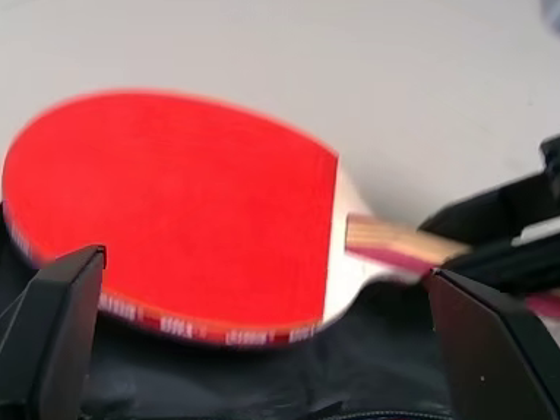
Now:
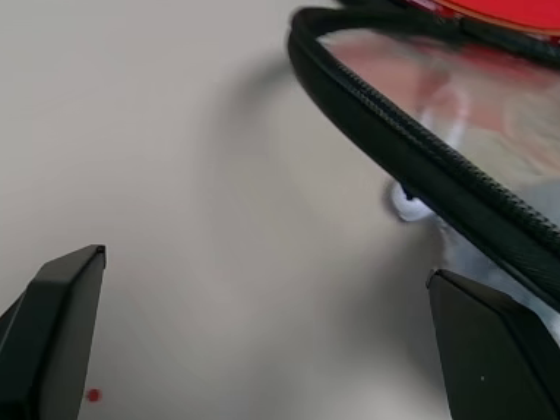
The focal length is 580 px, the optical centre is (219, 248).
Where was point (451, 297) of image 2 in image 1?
on the gripper
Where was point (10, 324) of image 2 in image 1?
on the gripper
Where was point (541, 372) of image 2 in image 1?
on the gripper
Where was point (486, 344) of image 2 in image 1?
on the gripper
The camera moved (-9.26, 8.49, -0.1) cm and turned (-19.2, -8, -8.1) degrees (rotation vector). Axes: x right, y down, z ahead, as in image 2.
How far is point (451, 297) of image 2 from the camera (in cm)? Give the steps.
Same point in image 1: it moves with the camera, so can't triangulate
Depth ≈ 11.5 cm
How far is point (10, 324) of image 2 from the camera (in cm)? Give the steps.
Same point in image 1: it moves with the camera, so can't triangulate
Depth ≈ 9.0 cm
